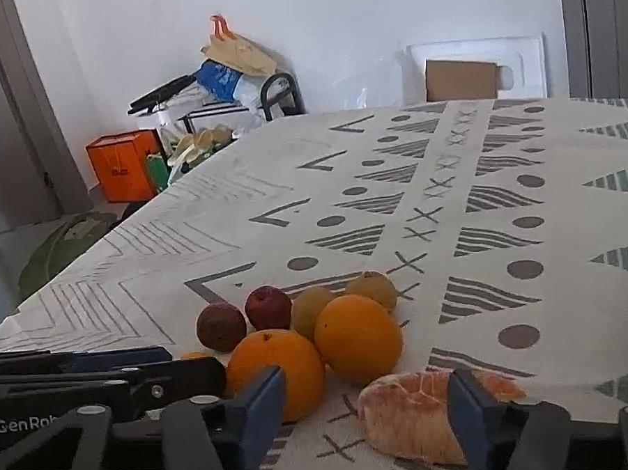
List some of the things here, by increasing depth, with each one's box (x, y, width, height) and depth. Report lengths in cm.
- orange fruit: [226, 329, 100, 93], 20.7 cm
- orange fruit: [314, 295, 89, 91], 21.1 cm
- yellow-brown fruit: [291, 287, 44, 53], 24.6 cm
- yellow-brown fruit: [346, 271, 52, 42], 24.6 cm
- dark red fruit: [196, 303, 51, 49], 25.3 cm
- dark red fruit: [245, 286, 47, 44], 25.9 cm
- brown cardboard box: [426, 60, 72, 42], 163.7 cm
- orange box: [86, 130, 75, 73], 233.2 cm

